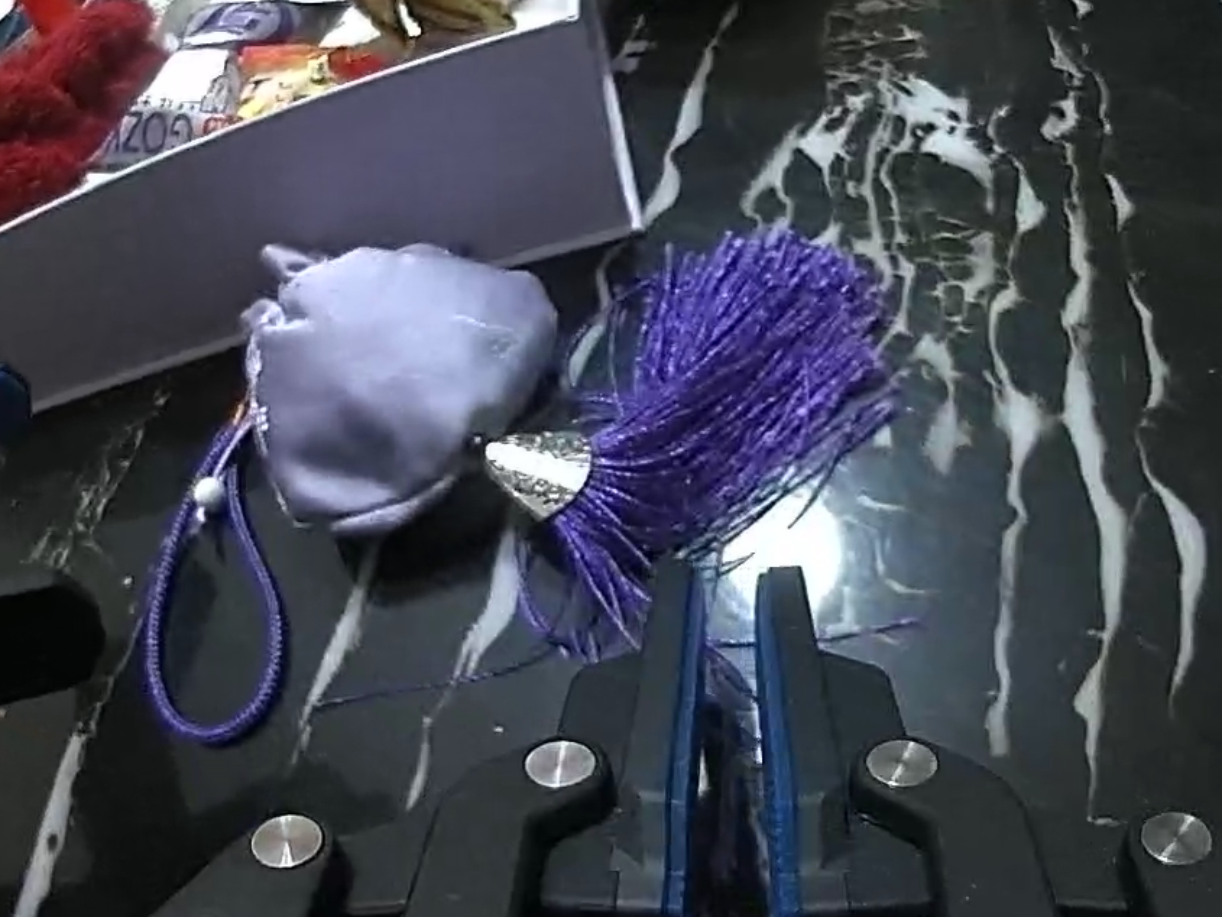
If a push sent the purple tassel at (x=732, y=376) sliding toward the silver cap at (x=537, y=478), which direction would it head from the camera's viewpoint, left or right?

left

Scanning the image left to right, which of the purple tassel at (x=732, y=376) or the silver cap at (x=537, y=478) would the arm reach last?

the purple tassel

